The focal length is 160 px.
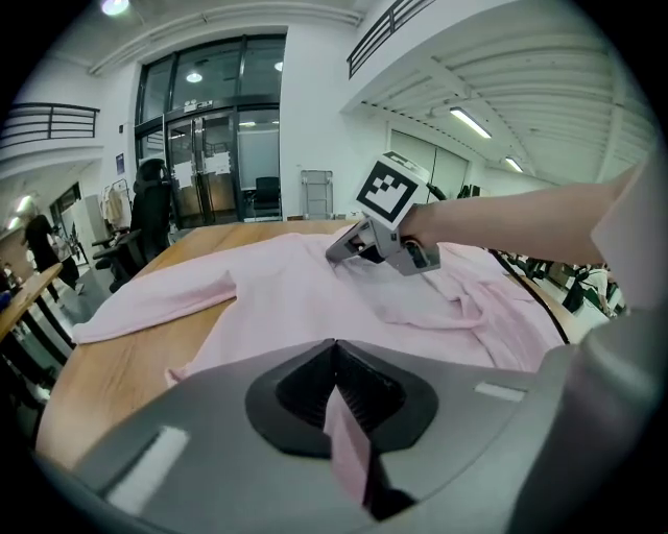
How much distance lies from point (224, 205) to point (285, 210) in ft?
4.76

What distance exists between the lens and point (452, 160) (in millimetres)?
3612

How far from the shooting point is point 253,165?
283.6cm

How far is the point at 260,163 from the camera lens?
285.0cm

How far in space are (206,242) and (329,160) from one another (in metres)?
3.28

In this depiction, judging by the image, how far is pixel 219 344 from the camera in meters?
0.12

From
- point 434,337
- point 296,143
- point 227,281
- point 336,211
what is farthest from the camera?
point 336,211

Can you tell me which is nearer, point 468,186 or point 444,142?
point 444,142

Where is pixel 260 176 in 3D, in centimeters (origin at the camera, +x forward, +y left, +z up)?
(299.1, 155.1, 189.5)

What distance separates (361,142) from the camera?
2.85 metres

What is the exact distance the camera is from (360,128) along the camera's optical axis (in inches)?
105.95

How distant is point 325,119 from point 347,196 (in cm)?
168.7

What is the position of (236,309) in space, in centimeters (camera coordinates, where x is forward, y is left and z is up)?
(16.0, 10.9, -5.2)

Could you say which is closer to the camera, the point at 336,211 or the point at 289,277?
the point at 289,277

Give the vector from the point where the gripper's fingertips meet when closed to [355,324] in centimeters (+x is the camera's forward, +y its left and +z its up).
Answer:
(5.0, -1.7, -1.1)

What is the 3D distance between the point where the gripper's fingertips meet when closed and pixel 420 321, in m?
0.12

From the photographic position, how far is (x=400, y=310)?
18.6 cm

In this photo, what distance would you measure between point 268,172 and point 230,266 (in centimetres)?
359.3

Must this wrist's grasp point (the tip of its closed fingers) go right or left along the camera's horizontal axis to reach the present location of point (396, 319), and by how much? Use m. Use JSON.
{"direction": "right", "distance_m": 0.068}

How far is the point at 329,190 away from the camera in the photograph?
10.216 ft

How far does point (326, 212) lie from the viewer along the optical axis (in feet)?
10.75

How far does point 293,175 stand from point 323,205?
2.833 feet

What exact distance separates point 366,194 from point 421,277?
17.6 cm

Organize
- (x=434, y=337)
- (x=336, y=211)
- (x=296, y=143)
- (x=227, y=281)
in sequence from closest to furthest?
1. (x=434, y=337)
2. (x=227, y=281)
3. (x=296, y=143)
4. (x=336, y=211)

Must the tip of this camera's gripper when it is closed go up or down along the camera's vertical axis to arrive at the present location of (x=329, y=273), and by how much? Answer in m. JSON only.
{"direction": "up", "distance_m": 0.038}

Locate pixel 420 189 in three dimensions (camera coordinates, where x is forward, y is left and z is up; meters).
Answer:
(0.144, -0.093, 0.079)

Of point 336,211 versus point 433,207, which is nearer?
point 433,207
